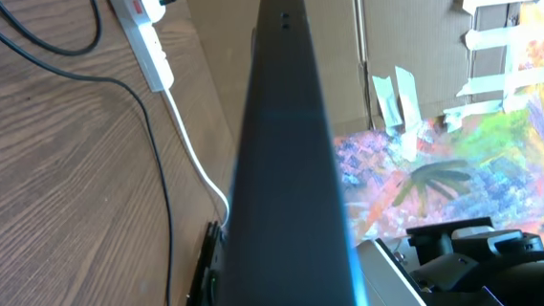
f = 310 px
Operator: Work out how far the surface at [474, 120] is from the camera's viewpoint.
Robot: approx. 39.1 in
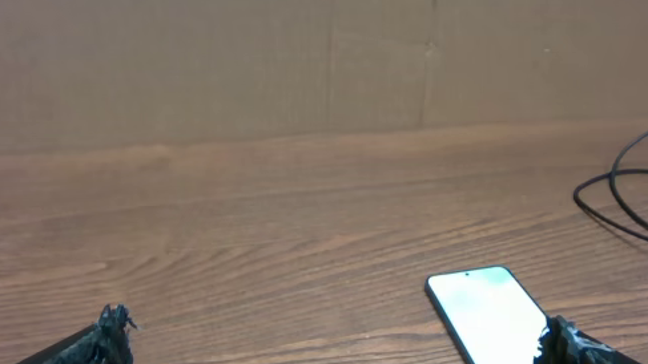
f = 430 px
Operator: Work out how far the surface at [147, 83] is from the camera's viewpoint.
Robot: approx. 22.1 in
